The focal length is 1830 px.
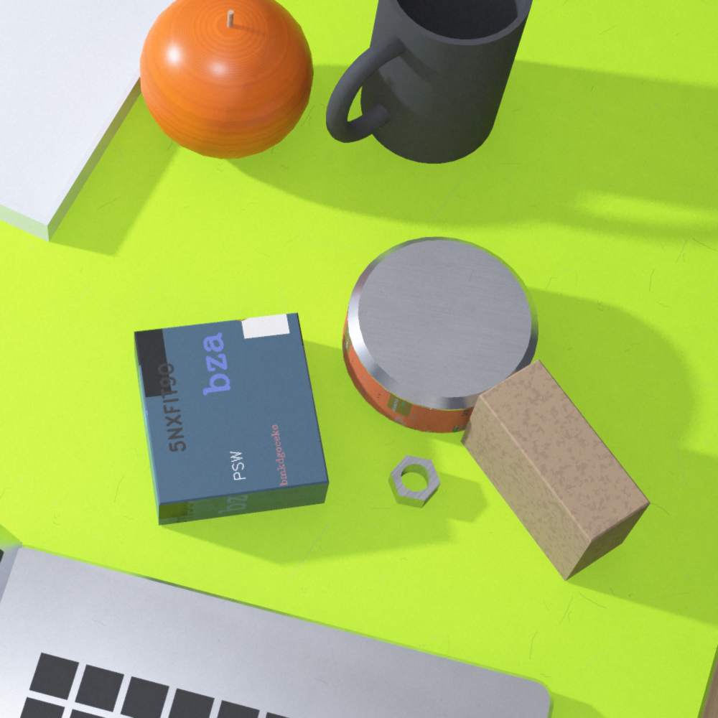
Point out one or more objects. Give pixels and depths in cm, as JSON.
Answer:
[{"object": "can", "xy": [436, 331], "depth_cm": 80.0}]

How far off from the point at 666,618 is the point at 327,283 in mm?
215

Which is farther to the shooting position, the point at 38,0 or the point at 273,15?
the point at 38,0

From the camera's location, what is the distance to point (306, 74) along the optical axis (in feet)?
2.720

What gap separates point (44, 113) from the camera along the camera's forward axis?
2.830 ft

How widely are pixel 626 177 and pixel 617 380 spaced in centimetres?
10.9

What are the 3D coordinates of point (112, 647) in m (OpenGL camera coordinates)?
(-0.101, -0.118, -0.749)

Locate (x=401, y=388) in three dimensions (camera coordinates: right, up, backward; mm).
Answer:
(18, -13, -788)

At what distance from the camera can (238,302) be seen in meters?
0.835

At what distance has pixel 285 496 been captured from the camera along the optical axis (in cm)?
78.0

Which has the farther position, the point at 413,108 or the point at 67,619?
the point at 413,108

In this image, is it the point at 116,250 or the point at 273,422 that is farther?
the point at 116,250

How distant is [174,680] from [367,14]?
352 mm

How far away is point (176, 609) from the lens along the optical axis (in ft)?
2.489

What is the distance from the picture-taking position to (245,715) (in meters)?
0.742

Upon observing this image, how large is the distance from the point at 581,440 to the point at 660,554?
0.076 m

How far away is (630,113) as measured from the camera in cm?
90.1

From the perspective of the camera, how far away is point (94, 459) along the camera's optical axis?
0.795 m
